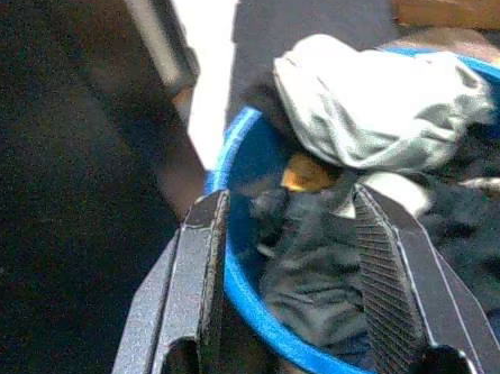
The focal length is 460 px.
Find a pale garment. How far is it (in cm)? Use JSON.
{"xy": [371, 102], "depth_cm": 37.9}
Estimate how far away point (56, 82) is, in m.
0.22
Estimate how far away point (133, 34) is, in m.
0.35
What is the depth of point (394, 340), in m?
0.08
